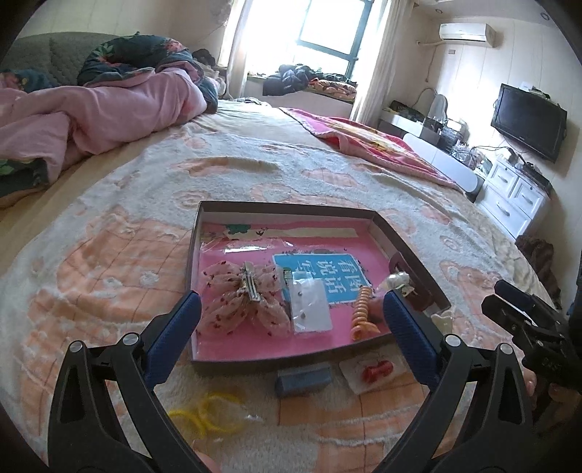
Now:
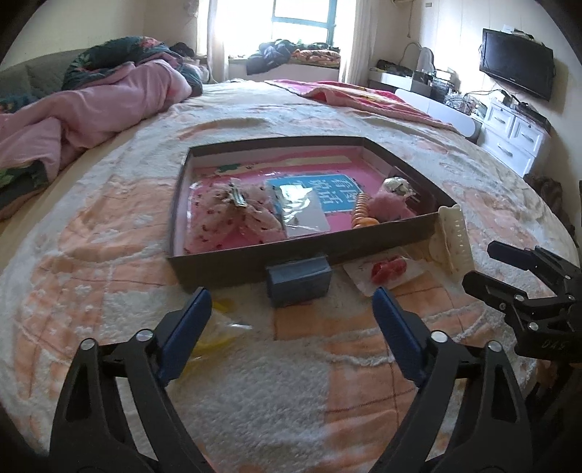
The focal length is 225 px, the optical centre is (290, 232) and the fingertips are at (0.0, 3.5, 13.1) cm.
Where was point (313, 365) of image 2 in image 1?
[306, 445]
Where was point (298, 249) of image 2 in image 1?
[306, 359]
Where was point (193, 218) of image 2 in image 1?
[206, 300]
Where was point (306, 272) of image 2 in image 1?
[310, 381]
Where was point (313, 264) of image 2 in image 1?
[317, 374]
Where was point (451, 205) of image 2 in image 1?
[444, 308]
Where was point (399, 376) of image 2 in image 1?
[370, 453]
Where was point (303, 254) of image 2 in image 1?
[309, 362]
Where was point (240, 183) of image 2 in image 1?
[253, 267]
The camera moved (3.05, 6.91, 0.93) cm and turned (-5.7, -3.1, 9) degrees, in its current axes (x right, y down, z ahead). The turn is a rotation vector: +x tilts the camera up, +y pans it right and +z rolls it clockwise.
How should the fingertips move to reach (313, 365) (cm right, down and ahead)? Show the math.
In image 1: (306, 445)
Lens distortion: too large to triangulate
Estimated depth ≈ 12.0 cm
Right of the camera ≈ 1.4 cm
Down from the camera ≈ 8.2 cm
Offset = (right, down, depth) − fingertips = (1.4, 8.2, 12.0) − (0.0, 3.5, 13.1) = (1.4, 4.7, -1.1) cm
Would the fingertips close on that exact spot? no
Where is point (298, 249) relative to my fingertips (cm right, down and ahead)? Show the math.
In image 1: (306, 359)
Lens distortion: too large to triangulate
Estimated depth ≈ 15.6 cm
Right of the camera = (x − centre x) × depth ÷ focal length = (298 − 290) × 15.6 ÷ 225 = 0.6 cm
Down from the camera = (y − centre y) × depth ÷ focal length = (249 − 232) × 15.6 ÷ 225 = 1.2 cm
Offset = (right, down, depth) − fingertips = (0.6, 1.2, 15.6) − (0.0, 3.5, 13.1) = (0.6, -2.3, 2.5) cm
Would the fingertips close on that exact spot? no
